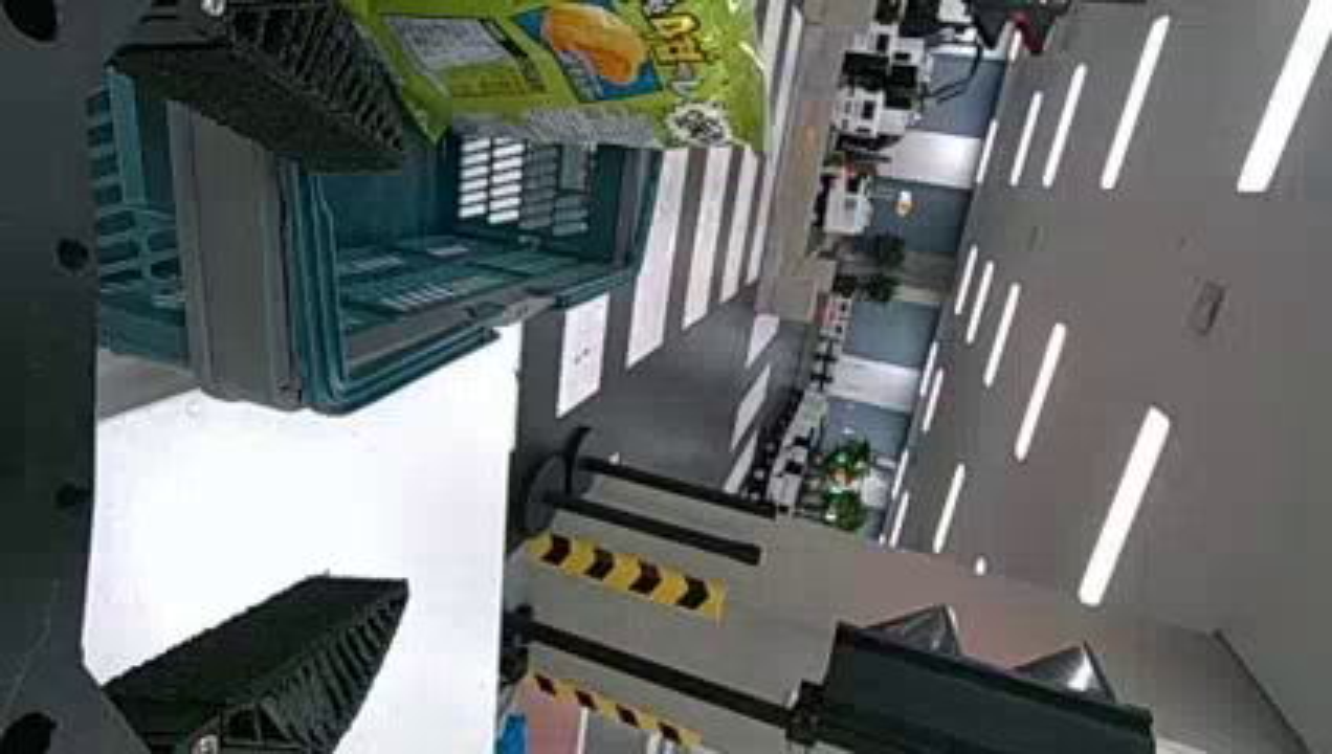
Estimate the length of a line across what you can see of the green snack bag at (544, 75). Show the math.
Actual size ≈ 19.9 cm
Edges: (394, 75), (761, 75)
Size in the image = 761 - 394 = 367 px
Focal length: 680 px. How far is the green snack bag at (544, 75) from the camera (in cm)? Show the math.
Depth = focal length · actual size / size in the image = 680 · 19.9 / 367 = 36.9 cm
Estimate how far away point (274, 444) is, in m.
0.41
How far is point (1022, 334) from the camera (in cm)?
713.3
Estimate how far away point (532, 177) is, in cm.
46.8
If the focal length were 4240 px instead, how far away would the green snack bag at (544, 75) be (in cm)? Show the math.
Depth = focal length · actual size / size in the image = 4240 · 19.9 / 367 = 229.9 cm
